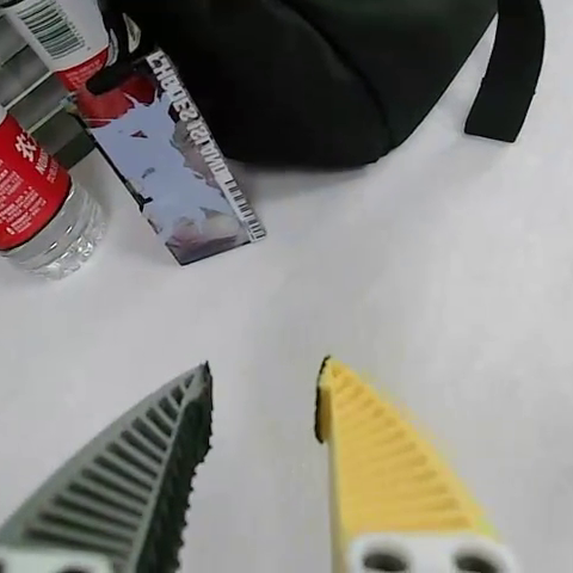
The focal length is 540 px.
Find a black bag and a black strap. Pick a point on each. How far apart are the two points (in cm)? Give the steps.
Black bag: pixel (299, 82), depth ≈ 25.2 cm
Black strap: pixel (507, 88), depth ≈ 25.6 cm
Gap in the image plane ≈ 9.9 cm
Depth gap = 25.6 - 25.2 = 0.4 cm
Total distance = √(gap in the image plane² + depth gap²) = √(9.9² + 0.4²) = 9.9 cm
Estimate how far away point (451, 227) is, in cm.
23.6
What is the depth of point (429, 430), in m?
0.190
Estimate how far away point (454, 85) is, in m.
0.287
